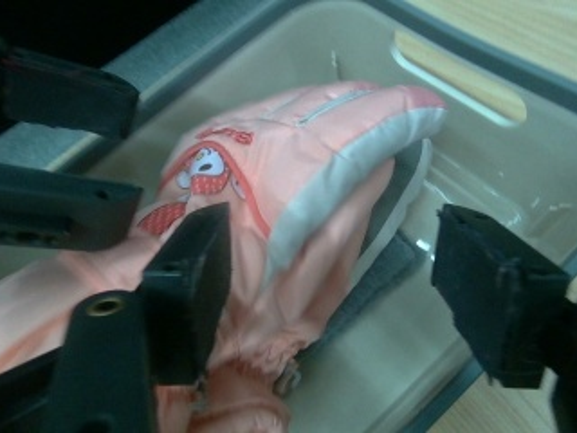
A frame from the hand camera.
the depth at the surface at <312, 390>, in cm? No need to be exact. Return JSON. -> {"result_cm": 20}
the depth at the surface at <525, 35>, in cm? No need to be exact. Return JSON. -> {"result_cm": 28}
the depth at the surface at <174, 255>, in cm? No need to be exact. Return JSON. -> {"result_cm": 8}
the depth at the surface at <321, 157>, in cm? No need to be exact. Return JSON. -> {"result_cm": 14}
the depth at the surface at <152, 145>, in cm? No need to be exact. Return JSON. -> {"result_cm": 22}
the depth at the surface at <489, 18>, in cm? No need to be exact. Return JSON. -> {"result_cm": 29}
